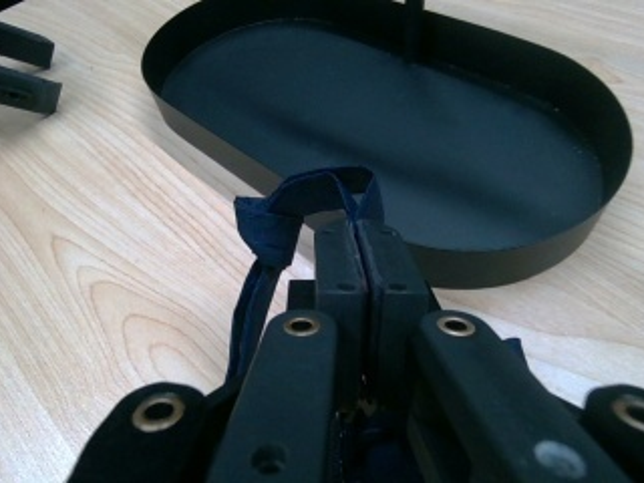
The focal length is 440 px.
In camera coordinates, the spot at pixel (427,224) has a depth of 8.2 inches.
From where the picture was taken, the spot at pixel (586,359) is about 6.6 inches away.
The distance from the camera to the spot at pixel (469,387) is 2.3 inches.
